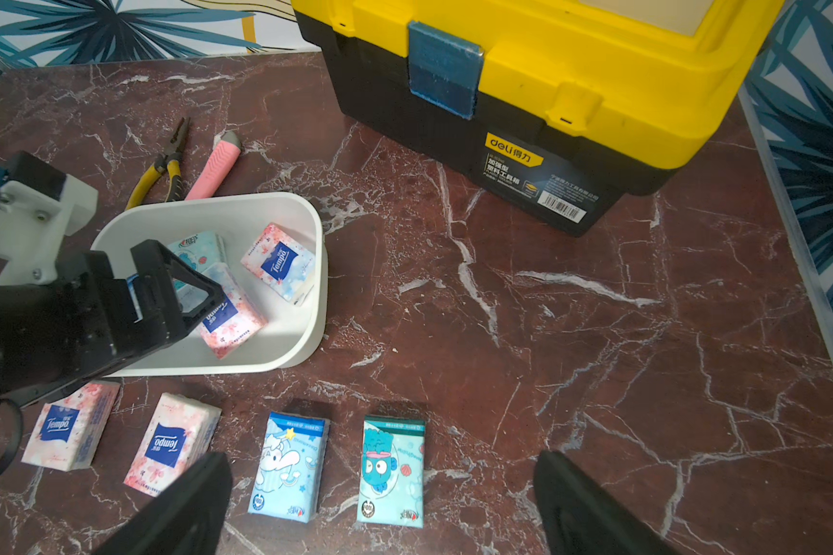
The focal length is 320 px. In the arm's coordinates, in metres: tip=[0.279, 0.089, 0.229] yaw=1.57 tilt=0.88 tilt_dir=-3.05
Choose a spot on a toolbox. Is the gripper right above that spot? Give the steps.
Toolbox: pixel (575, 65)
Where the gripper would land: (406, 448)
Error right in the picture ≈ 0.119 m
Error up in the picture ≈ 0.212 m
Picture right, in the arm's axes = (cos(yaw), sin(yaw)) = (cos(1.57), sin(1.57)) = (0.001, 1.000)
Picture up, in the arm's axes = (-sin(yaw), cos(yaw)) = (-1.000, 0.001)
Move = error right × picture right + error up × picture up = 0.119 × (0.001, 1.000) + 0.212 × (-1.000, 0.001) = (-0.212, 0.119) m
New position = tip + move = (0.279, 0.089) + (-0.212, 0.119) = (0.067, 0.208) m
Length of the move = √((-0.212)² + 0.119²) = 0.243 m
Lined up (within 0.02 m)? 0.243 ≥ 0.02, so no
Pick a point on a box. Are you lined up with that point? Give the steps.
Box: pixel (226, 200)
Where the gripper would land: (406, 448)
Error right in the picture ≈ -0.177 m
Error up in the picture ≈ 0.212 m
Picture right, in the arm's axes = (cos(yaw), sin(yaw)) = (cos(1.57), sin(1.57)) = (0.001, 1.000)
Picture up, in the arm's axes = (-sin(yaw), cos(yaw)) = (-1.000, 0.001)
Move = error right × picture right + error up × picture up = -0.177 × (0.001, 1.000) + 0.212 × (-1.000, 0.001) = (-0.212, -0.177) m
New position = tip + move = (0.279, 0.089) + (-0.212, -0.177) = (0.067, -0.088) m
Length of the move = √((-0.212)² + (-0.177)²) = 0.276 m
Lined up (within 0.02 m)? 0.276 ≥ 0.02, so no
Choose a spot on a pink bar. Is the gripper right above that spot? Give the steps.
Pink bar: pixel (215, 166)
Where the gripper would land: (406, 448)
Error right in the picture ≈ -0.237 m
Error up in the picture ≈ 0.301 m
Picture right, in the arm's axes = (cos(yaw), sin(yaw)) = (cos(1.57), sin(1.57)) = (0.001, 1.000)
Picture up, in the arm's axes = (-sin(yaw), cos(yaw)) = (-1.000, 0.001)
Move = error right × picture right + error up × picture up = -0.237 × (0.001, 1.000) + 0.301 × (-1.000, 0.001) = (-0.301, -0.237) m
New position = tip + move = (0.279, 0.089) + (-0.301, -0.237) = (-0.022, -0.148) m
Length of the move = √((-0.301)² + (-0.237)²) = 0.383 m
Lined up (within 0.02 m)? 0.383 ≥ 0.02, so no
